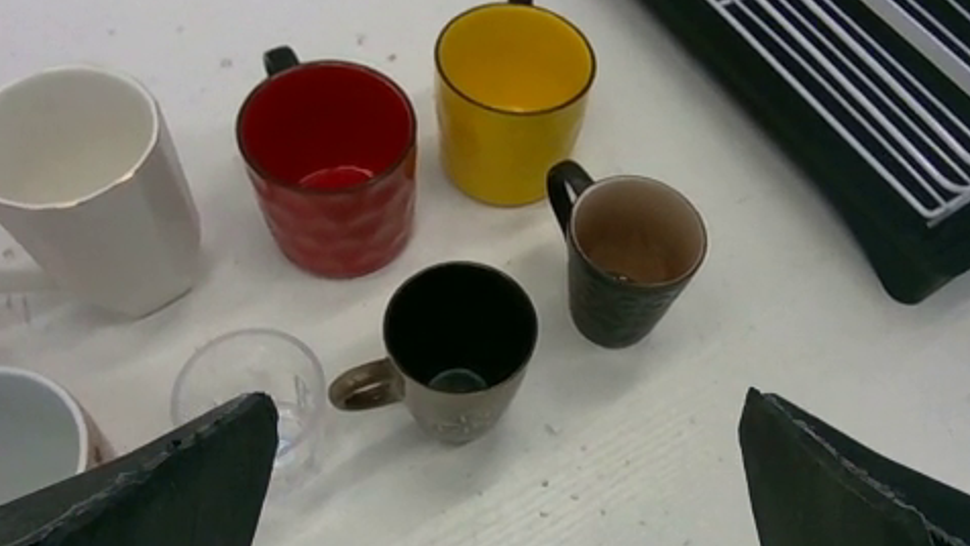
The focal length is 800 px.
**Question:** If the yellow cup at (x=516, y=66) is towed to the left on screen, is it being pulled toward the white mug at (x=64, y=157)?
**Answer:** yes

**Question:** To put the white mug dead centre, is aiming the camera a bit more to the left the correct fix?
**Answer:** yes

